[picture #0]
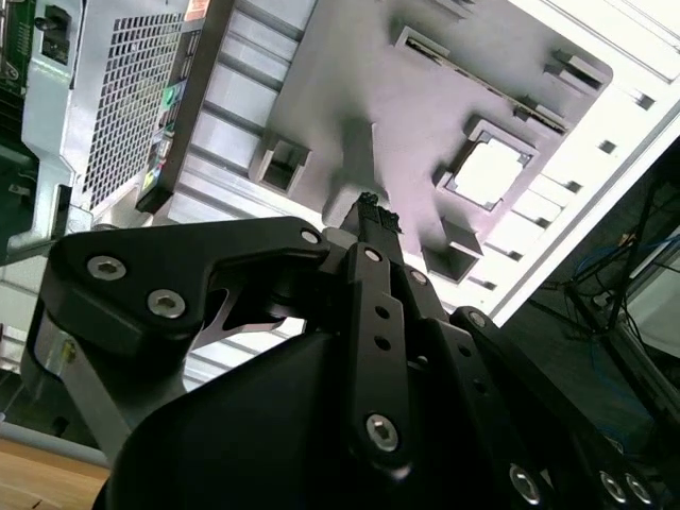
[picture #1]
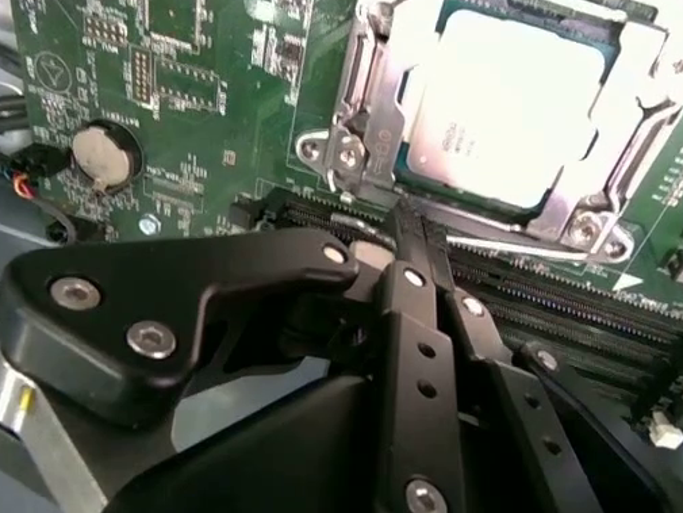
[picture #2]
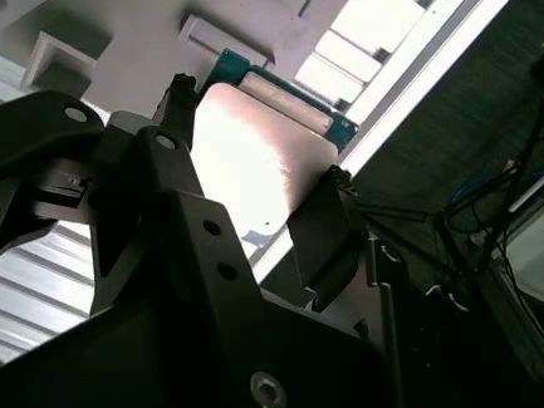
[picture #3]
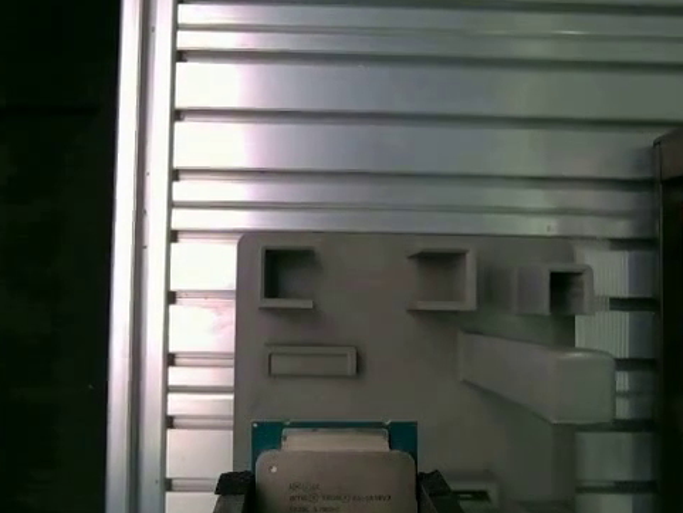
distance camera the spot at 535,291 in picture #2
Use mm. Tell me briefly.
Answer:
Around 1433 millimetres.
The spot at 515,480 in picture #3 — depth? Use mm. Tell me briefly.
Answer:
It's roughly 361 millimetres from the lens.
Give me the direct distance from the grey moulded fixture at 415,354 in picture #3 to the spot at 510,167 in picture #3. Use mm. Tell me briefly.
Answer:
138 millimetres
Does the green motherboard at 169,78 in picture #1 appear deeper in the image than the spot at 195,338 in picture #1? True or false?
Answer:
true
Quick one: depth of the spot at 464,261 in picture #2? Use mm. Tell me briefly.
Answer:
1135 millimetres.
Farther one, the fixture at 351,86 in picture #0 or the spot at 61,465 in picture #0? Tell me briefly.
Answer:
Probably the spot at 61,465 in picture #0.
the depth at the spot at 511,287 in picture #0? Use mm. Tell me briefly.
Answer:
It's roughly 420 millimetres from the lens.
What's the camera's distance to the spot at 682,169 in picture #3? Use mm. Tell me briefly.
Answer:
About 354 millimetres.
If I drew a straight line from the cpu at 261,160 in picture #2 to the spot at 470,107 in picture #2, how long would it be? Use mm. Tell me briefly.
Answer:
About 1230 millimetres apart.
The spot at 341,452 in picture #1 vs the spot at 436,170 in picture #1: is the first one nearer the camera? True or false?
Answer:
true
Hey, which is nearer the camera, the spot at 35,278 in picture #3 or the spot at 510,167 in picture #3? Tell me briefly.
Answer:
The spot at 510,167 in picture #3, it seems.
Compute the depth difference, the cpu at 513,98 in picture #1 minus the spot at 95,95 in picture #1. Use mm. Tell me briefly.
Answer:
Approximately -41 millimetres.
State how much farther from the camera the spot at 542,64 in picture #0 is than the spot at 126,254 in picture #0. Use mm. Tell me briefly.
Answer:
I'd say 227 millimetres.
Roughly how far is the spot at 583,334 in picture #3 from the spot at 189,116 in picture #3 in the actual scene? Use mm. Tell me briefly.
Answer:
They're about 296 millimetres apart.
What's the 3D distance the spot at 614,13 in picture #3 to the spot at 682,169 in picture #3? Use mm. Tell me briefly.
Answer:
Around 122 millimetres, point to point.
